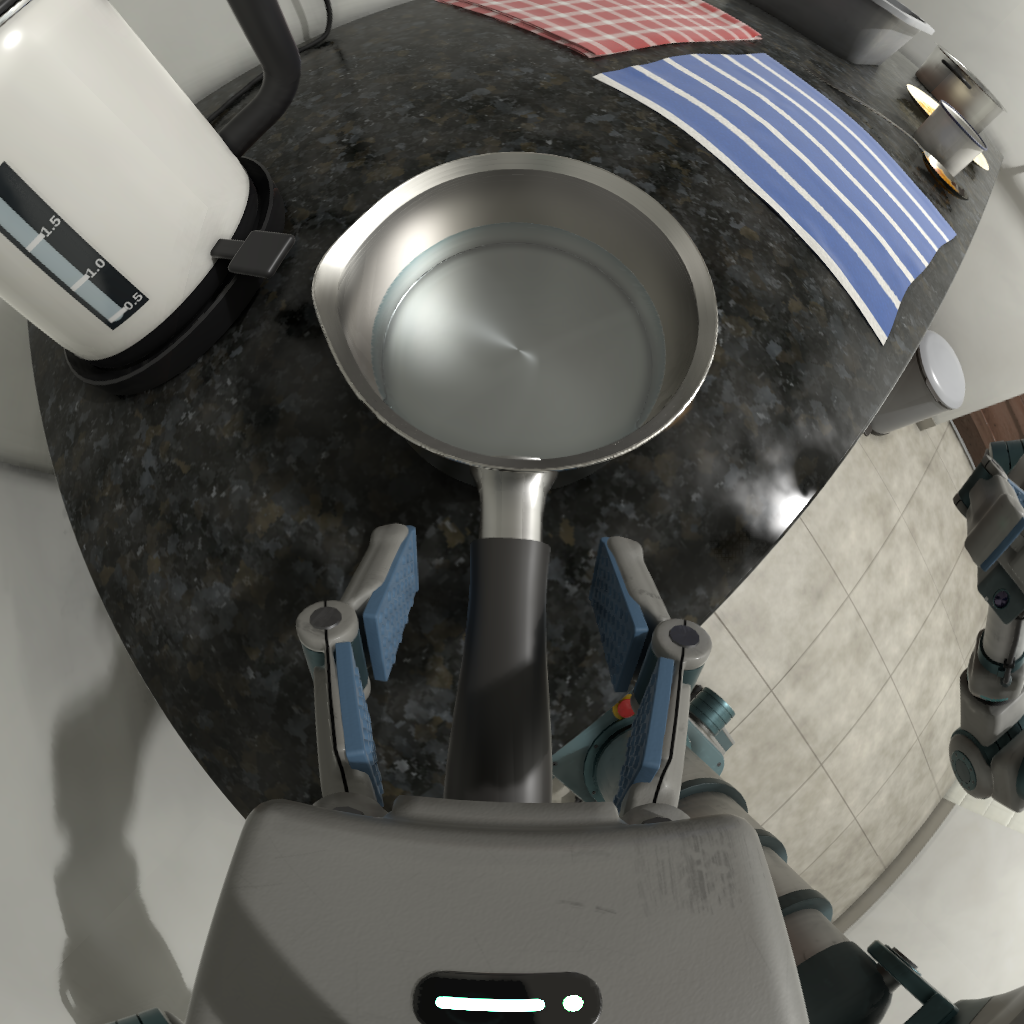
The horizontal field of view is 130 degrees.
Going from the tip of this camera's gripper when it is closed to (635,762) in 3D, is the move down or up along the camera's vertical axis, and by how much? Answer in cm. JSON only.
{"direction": "down", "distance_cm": 2.4}

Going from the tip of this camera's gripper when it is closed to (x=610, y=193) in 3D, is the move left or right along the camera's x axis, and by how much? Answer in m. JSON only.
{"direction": "right", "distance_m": 0.043}

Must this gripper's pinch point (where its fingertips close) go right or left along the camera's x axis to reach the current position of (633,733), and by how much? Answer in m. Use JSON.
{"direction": "right", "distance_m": 0.030}

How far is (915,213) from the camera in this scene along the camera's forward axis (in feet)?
0.80

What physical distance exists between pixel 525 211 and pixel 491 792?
22.6cm

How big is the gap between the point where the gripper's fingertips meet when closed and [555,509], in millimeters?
72

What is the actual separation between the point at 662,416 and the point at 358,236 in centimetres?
12.9

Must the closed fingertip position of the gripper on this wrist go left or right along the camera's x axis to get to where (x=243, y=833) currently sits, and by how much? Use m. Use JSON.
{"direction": "left", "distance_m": 0.032}

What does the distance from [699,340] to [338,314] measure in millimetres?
127

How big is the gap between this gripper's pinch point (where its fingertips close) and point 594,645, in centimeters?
8.1

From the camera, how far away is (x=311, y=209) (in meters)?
0.21

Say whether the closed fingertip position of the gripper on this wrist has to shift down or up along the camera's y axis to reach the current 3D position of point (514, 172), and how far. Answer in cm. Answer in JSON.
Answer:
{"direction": "up", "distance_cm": 16.4}

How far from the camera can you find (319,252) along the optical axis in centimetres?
21.1

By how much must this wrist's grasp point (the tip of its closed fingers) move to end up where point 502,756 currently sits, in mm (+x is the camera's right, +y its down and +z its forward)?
(-1, 43, -27)

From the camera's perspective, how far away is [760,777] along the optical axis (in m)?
1.05

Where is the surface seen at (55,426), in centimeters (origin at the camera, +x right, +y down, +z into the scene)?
(-32.0, -6.0, 19.5)

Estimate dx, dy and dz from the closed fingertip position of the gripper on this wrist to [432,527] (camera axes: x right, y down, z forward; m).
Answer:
(-0.033, -0.015, 0.063)

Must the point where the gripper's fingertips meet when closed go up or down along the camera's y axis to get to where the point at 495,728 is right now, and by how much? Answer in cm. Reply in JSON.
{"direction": "down", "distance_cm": 3.6}

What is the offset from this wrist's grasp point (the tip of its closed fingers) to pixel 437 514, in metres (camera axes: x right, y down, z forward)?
(-0.031, -0.021, 0.063)

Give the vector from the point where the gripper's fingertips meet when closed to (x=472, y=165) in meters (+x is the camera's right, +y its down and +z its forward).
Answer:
(-0.014, -0.164, 0.011)
